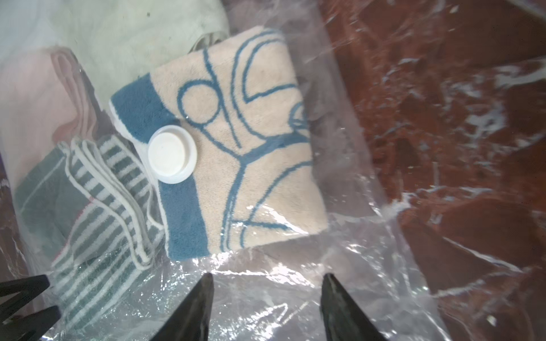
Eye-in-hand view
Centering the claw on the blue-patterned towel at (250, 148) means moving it 0.6 in left and 1.3 in up.
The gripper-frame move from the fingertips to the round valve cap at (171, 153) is 3.1 in left, 1.2 in up and 3.2 in forward.
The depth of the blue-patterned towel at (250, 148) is 6.2 in.
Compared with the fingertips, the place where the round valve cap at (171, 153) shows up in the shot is higher.
